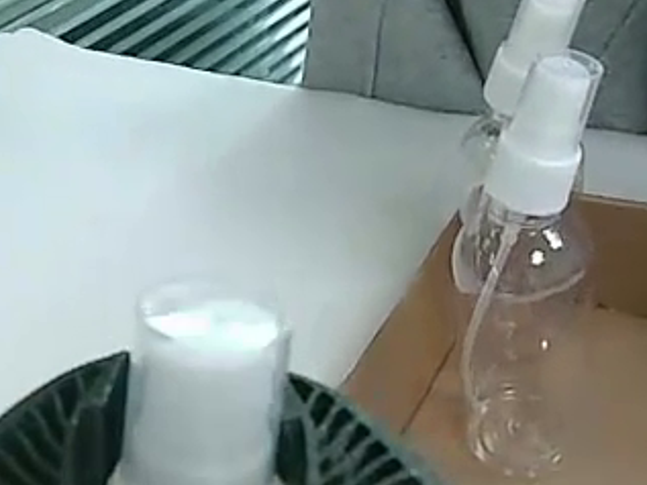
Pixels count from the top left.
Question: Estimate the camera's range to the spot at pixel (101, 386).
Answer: About 4.8 inches.

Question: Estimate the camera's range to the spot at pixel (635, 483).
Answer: About 13.1 inches.

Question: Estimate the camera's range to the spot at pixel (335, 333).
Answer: About 16.1 inches.

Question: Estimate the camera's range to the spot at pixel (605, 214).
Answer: About 14.8 inches.

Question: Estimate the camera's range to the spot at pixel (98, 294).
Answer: About 17.3 inches.

